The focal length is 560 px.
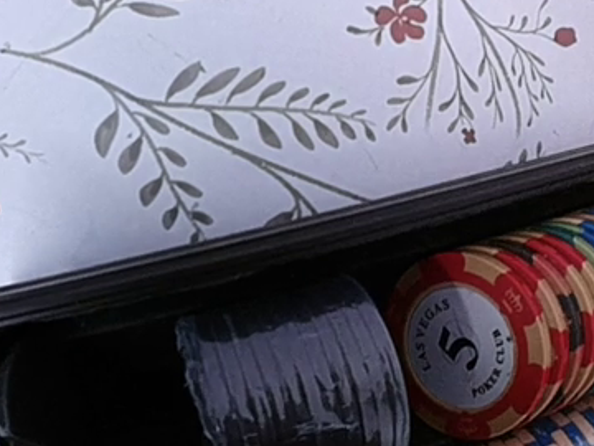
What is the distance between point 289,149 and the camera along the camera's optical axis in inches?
4.89

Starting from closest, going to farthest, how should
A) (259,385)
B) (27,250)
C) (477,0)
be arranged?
(259,385), (27,250), (477,0)

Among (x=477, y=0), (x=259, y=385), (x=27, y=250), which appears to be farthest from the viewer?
(x=477, y=0)

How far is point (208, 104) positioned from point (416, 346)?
68 millimetres

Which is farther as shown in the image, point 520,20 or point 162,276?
point 520,20

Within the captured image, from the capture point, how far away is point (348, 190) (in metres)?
0.128

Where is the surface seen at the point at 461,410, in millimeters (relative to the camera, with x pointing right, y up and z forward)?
(34, -38, 109)

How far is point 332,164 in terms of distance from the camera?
0.127m

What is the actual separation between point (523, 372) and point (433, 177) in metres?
0.052

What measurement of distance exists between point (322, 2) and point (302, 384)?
8.5cm

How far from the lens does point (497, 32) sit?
0.135m

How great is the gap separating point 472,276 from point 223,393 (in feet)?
0.171

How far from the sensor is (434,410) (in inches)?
4.47

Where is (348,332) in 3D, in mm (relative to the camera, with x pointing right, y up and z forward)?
(9, -18, 93)

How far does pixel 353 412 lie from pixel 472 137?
7.7 cm

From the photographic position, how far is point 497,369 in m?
0.102

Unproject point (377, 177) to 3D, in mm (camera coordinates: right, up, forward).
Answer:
(18, 10, 129)

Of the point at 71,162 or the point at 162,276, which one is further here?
the point at 71,162

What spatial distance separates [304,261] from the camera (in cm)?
9.5

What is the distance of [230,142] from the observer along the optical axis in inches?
4.78

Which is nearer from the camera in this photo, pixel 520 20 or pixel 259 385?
pixel 259 385

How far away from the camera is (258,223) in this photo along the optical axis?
0.124 meters

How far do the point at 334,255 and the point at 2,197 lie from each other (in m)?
0.073
